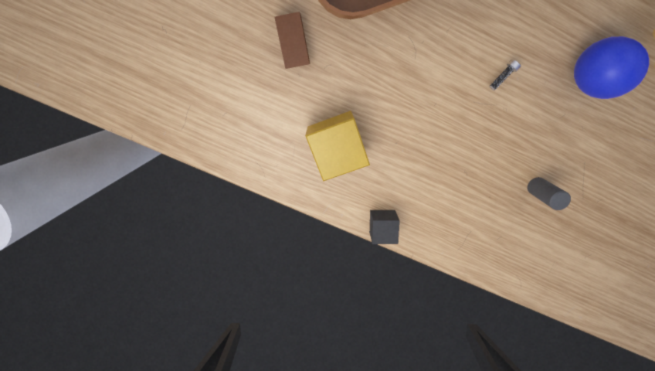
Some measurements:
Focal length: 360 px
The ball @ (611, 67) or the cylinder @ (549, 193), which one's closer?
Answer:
Should be the ball.
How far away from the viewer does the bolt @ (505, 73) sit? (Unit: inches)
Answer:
The bolt @ (505, 73) sits about 14.4 inches away.
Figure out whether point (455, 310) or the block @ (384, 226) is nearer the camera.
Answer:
It looks like the block @ (384, 226) is nearer.
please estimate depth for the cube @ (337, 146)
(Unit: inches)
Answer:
I'd say 13.8 inches.
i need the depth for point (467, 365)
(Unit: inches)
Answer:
Roughly 52.0 inches from the viewpoint.
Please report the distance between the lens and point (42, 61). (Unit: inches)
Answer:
Depth: 14.5 inches.
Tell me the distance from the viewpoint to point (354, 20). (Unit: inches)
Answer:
Around 14.1 inches.
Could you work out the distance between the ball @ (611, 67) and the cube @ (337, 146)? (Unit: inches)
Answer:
Around 10.0 inches, point to point.
